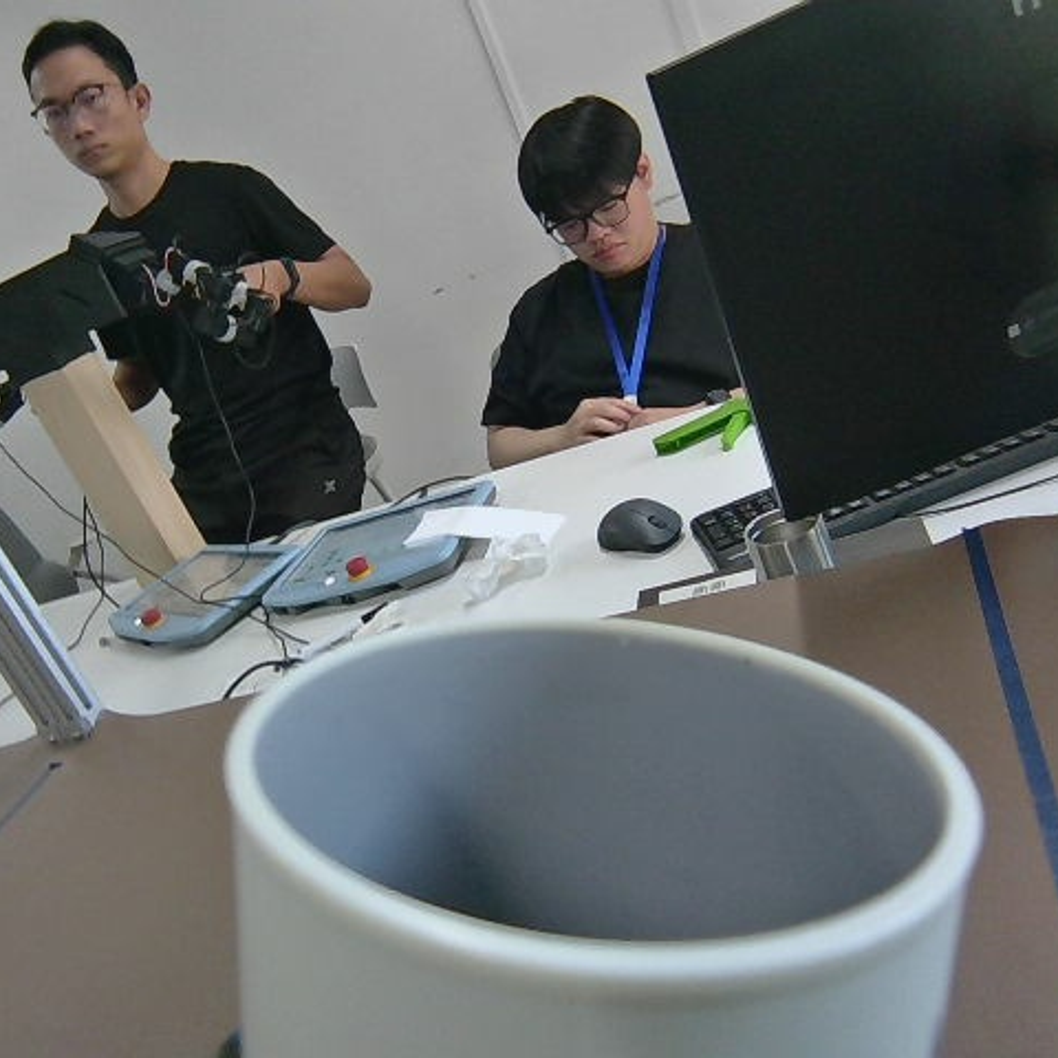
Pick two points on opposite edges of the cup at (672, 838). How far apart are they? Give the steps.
Real span ≈ 8.0 cm
Opposite edges: (236, 838), (979, 838)
Span in the image = 979 − 236 = 743 px
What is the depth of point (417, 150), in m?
2.559
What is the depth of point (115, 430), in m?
1.629
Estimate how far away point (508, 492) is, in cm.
141.7
